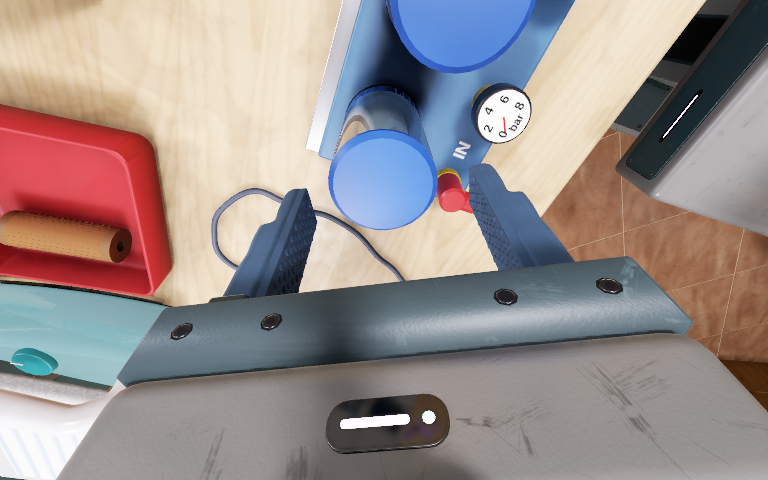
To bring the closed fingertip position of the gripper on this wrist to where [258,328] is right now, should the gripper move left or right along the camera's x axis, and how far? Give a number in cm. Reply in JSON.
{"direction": "left", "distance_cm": 3.0}

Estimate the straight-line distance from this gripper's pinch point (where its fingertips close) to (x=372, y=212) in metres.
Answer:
0.029

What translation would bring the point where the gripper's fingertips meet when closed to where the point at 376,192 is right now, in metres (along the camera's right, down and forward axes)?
(-0.007, -0.004, 0.019)

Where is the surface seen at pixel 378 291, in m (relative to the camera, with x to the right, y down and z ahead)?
(-0.001, 0.012, 0.077)

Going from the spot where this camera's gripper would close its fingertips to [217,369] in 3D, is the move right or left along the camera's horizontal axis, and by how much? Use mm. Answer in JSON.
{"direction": "left", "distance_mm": 35}

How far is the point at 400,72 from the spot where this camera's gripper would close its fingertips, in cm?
13.4

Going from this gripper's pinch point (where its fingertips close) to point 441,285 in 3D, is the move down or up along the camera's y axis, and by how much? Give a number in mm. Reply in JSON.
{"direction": "down", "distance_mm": 32}

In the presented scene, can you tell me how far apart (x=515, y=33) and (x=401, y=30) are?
0.047 m

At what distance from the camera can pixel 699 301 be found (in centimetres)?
166.9

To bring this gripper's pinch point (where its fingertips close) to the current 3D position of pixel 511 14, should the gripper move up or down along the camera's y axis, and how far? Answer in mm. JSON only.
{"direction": "up", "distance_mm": 69}

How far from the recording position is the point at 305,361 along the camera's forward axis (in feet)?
0.214

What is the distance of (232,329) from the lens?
0.074 metres

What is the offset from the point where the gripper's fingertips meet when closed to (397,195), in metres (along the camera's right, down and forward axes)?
(0.005, -0.003, 0.020)

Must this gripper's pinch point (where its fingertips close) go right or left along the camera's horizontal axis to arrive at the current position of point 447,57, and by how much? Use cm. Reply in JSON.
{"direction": "right", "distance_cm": 2.5}

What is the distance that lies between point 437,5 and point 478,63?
0.094ft

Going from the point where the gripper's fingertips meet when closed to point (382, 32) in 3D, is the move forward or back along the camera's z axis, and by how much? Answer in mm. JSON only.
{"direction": "forward", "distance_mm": 72}

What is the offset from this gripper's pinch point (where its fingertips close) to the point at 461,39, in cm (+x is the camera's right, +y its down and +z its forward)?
(3.0, -6.2, -2.2)

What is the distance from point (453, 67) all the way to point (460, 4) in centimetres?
2.2

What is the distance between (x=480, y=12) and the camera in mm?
135

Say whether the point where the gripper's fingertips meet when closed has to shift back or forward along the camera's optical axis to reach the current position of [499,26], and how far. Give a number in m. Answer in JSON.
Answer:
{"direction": "back", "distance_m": 0.024}
